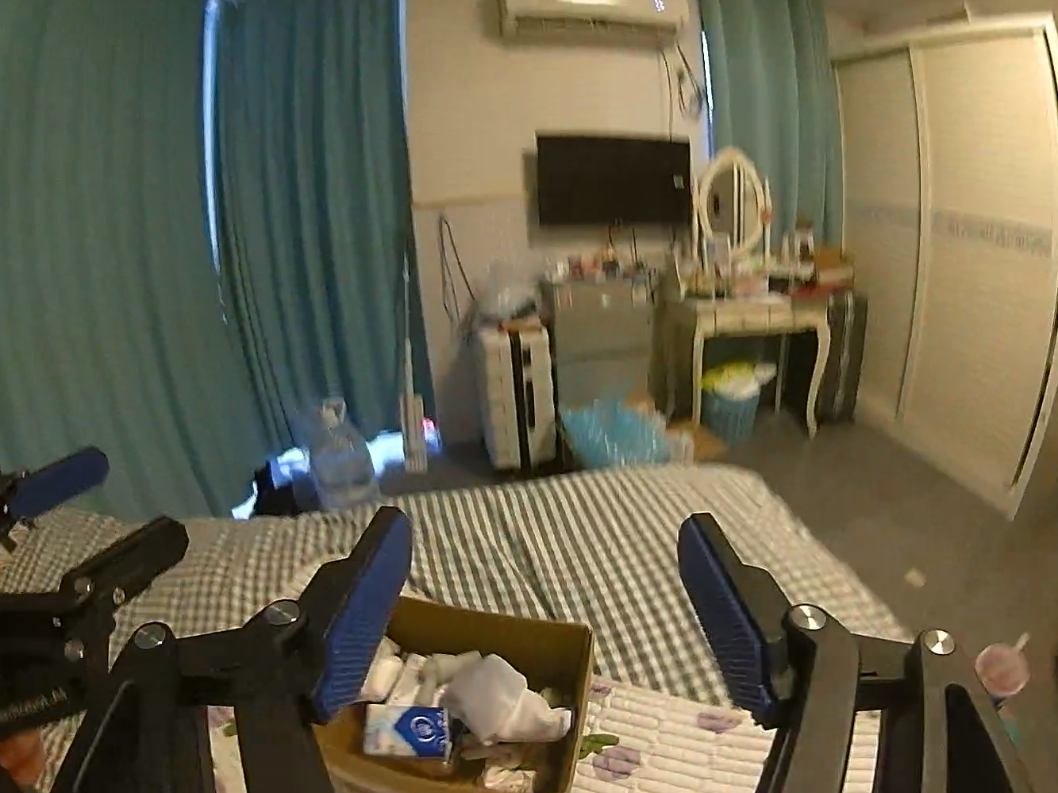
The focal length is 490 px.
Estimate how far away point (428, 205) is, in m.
2.046
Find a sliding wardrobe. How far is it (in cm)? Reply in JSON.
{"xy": [928, 186], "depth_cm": 162.3}
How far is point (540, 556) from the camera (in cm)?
64.9
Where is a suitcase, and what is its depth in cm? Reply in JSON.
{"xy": [513, 362], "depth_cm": 190.3}
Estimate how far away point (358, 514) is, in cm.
73.2
